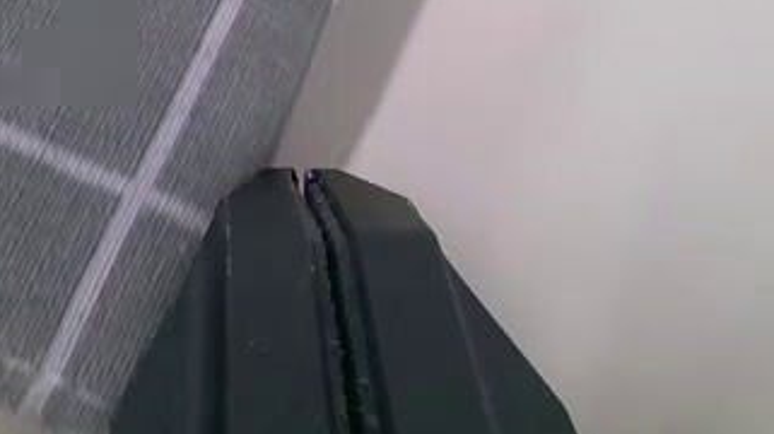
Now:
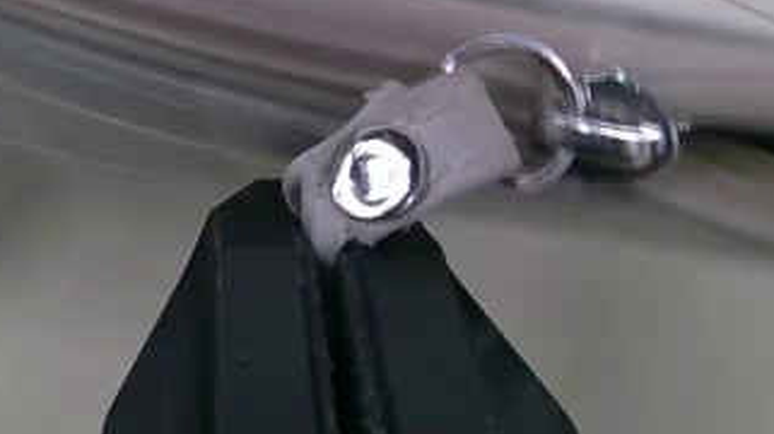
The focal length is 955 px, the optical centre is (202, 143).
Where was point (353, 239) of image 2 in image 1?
moved
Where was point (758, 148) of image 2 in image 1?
moved
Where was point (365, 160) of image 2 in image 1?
moved
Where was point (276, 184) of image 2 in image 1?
on the gripper
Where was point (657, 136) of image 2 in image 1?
moved
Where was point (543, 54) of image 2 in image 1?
moved
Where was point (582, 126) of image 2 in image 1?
moved
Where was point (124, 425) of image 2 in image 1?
on the gripper
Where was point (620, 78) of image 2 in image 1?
moved
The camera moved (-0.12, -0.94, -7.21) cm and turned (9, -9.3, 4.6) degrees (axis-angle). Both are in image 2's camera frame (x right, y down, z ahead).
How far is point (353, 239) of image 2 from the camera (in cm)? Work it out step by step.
Same point in image 1: it moved, so can't triangulate
Depth by eye ~ 7.6 cm
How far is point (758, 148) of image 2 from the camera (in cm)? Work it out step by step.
Same point in image 1: it moved, so can't triangulate
Depth by eye ~ 8.3 cm
